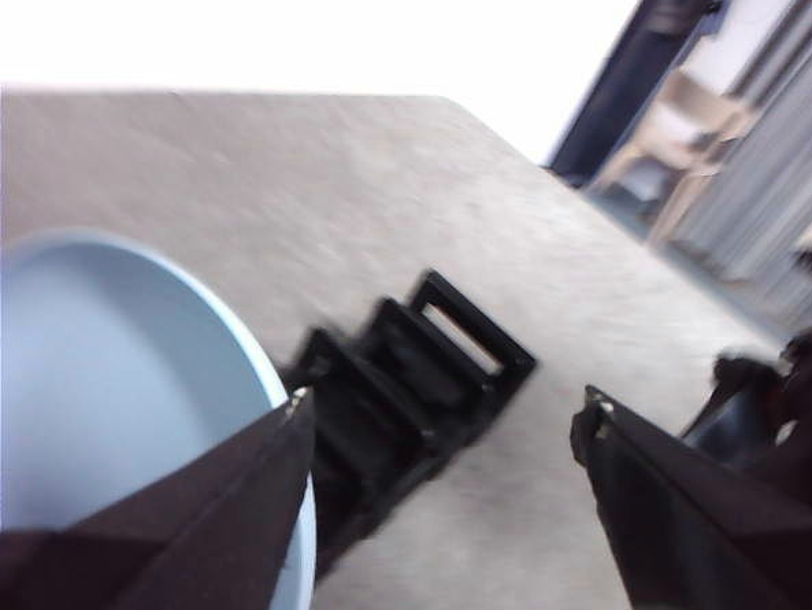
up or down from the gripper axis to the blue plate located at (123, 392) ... down
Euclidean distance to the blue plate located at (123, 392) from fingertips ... 0.185 metres
